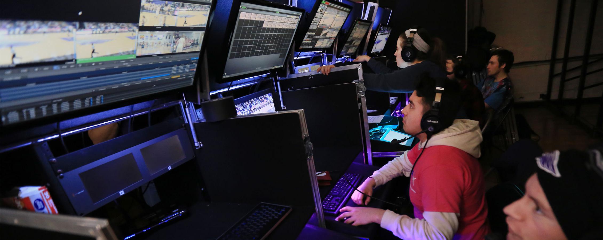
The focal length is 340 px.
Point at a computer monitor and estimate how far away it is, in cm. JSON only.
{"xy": [256, 103], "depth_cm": 161.9}
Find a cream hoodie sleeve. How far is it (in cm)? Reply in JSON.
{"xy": [392, 170], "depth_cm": 154.5}
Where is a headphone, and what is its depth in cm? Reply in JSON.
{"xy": [434, 112], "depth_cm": 121.1}
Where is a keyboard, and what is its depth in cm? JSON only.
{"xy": [340, 194], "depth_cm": 142.2}
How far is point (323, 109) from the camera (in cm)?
176.2
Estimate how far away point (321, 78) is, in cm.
172.3
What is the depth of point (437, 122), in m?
1.205
